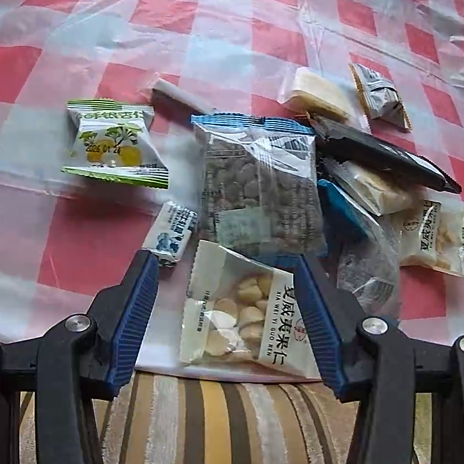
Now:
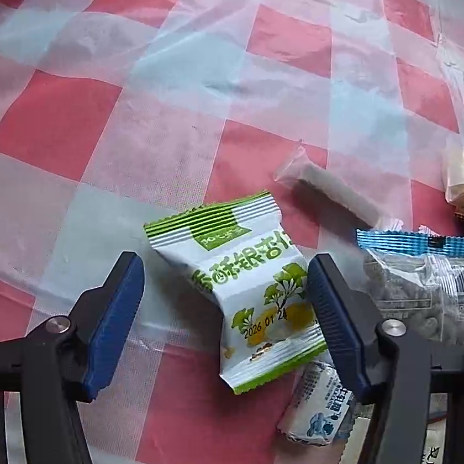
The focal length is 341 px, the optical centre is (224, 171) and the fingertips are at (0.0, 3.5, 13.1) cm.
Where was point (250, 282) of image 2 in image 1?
[101, 123]
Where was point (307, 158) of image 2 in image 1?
[160, 78]
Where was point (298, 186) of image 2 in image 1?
[154, 95]
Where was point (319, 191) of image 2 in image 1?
[168, 96]
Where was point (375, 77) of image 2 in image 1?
[229, 31]
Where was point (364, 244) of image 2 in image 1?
[195, 121]
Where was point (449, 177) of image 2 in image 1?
[283, 88]
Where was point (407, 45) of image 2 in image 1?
[267, 10]
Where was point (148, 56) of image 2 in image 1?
[60, 30]
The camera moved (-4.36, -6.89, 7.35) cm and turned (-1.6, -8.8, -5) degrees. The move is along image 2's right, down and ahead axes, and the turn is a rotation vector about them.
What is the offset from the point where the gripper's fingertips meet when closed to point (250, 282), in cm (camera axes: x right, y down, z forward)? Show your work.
Match in image 1: (101, 123)
Lens distortion: small
Corrected for the turn = (101, 123) rotated by (1.6, 8.8, 5) degrees = (162, 107)
Parallax in y = 107 - 282 = -175 px
Pixels from centre = 107 - 171 = -64 px
Depth = (focal length * move down - pixels from centre * move ahead) / parallax = (341 * (-6.89) - (-64) * 7.35) / (-175) = (-2349.49 - (-470.4)) / (-175) = -1879.09 / (-175) = 10.7 cm
Right of the camera = (x - centre x) * depth / focal length = (250 - 224) * 10.7 / 341 = 0.8 cm
Down from the camera = (y - centre y) * depth / focal length = (282 - 171) * 10.7 / 341 = 3.5 cm
Offset = (right, down, depth) - fingertips = (0.8, 3.5, 10.7) - (0.0, 3.5, 13.1) = (0.8, 0.0, -2.4) cm
Would closing now pinch that exact spot? yes
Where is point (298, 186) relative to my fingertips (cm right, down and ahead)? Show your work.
Match in image 1: (154, 95)
Lens distortion: small
Corrected for the turn = (154, 95) rotated by (1.6, 8.8, 5) degrees = (214, 83)
Parallax in y = 83 - 186 = -103 px
Pixels from centre = 83 - 171 = -88 px
Depth = (focal length * move down - pixels from centre * move ahead) / parallax = (341 * (-6.89) - (-88) * 7.35) / (-103) = (-2349.49 - (-646.8)) / (-103) = -1702.69 / (-103) = 16.5 cm
Right of the camera = (x - centre x) * depth / focal length = (298 - 224) * 16.5 / 341 = 3.6 cm
Down from the camera = (y - centre y) * depth / focal length = (186 - 171) * 16.5 / 341 = 0.7 cm
Offset = (right, down, depth) - fingertips = (3.6, 0.7, 16.5) - (0.0, 3.5, 13.1) = (3.6, -2.8, 3.4) cm
Would closing now pinch that exact spot? no
